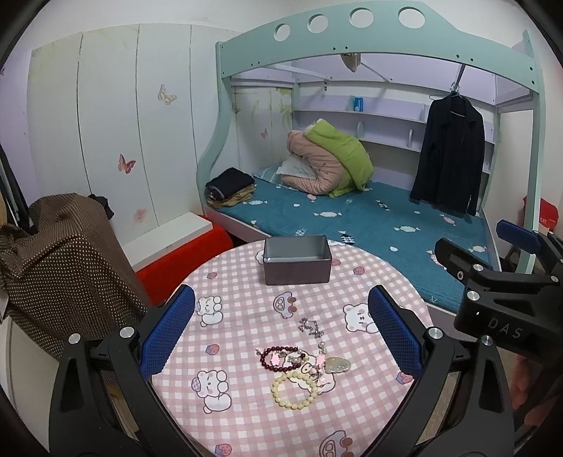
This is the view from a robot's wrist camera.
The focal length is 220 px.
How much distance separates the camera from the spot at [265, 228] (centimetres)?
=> Approximately 121.8 cm
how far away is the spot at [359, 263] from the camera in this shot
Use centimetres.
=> Approximately 50.6 cm
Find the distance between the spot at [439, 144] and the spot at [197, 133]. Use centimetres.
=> Approximately 169.9 cm
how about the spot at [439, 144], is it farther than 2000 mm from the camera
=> No
